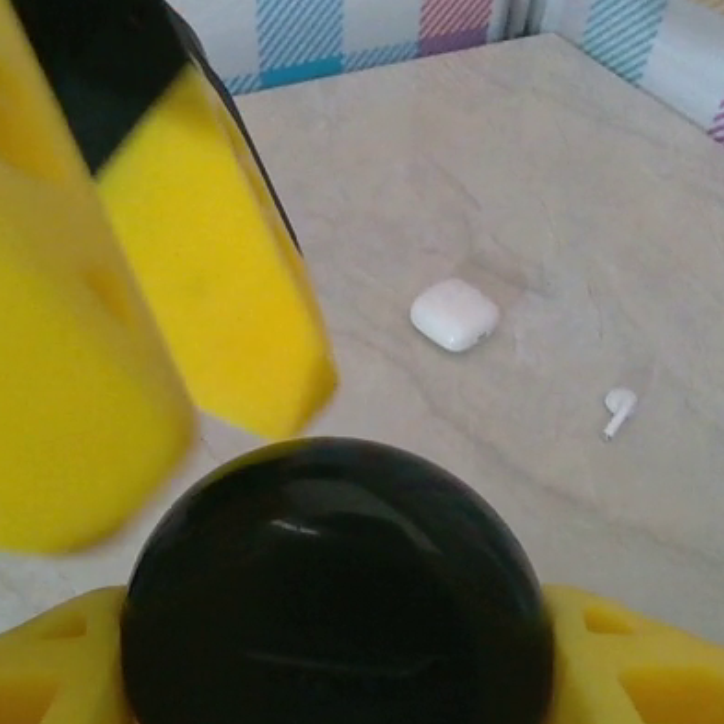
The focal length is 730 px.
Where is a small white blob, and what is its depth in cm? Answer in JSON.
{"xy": [454, 314], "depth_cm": 41.9}
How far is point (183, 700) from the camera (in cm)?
7.6
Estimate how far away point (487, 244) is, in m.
0.49
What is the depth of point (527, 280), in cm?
47.0
